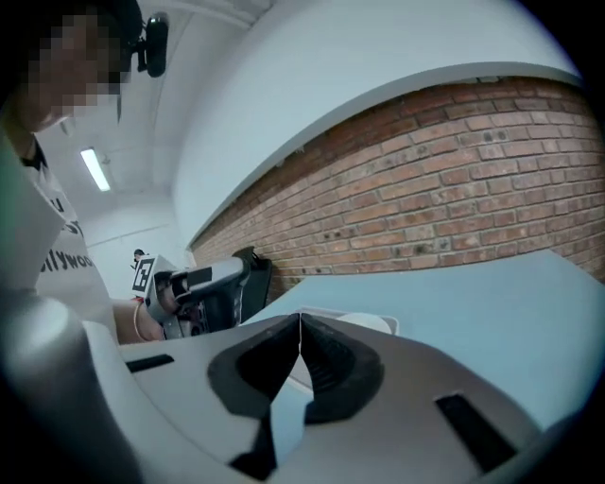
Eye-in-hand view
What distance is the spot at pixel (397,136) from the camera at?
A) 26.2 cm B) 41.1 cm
B
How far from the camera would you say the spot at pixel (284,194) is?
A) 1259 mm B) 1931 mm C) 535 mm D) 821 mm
D
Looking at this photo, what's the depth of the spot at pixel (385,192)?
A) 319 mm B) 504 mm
B
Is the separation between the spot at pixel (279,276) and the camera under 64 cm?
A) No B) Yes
A
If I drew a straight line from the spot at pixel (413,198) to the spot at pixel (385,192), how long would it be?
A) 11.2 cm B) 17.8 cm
A
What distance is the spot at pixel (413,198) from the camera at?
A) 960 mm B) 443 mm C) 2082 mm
B
